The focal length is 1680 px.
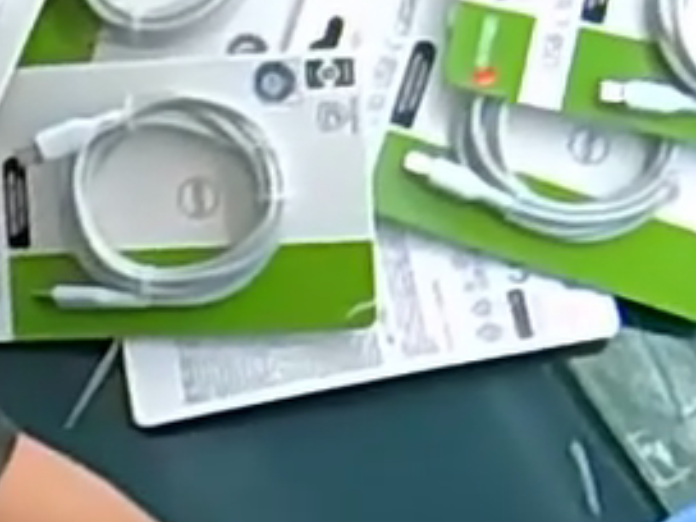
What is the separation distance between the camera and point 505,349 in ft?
2.06

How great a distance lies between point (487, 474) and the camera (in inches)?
24.62

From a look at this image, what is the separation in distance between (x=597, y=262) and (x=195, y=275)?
150 mm

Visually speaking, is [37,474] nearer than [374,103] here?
Yes

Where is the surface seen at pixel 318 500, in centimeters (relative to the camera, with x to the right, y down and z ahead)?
(-1.1, 8.8, 62.3)

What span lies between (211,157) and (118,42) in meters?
0.06

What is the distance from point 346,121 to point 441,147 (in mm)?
43

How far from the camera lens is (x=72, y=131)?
601mm

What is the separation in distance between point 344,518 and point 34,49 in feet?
0.68

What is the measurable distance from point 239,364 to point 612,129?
164 mm

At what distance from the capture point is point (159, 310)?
2.037 feet

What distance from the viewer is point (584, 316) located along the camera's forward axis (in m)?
0.63

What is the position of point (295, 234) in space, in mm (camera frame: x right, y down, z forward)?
(-19, -10, 615)

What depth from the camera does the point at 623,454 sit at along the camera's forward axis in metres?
0.62

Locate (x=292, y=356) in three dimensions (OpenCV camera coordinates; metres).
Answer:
(-0.020, 0.035, 0.619)

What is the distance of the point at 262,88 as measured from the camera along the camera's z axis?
1.996 feet

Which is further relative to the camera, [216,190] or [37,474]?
[216,190]

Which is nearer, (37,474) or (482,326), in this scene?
(37,474)

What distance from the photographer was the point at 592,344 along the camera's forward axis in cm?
63.2

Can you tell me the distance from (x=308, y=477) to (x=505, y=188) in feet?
0.43

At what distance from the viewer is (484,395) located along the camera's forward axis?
0.64 meters
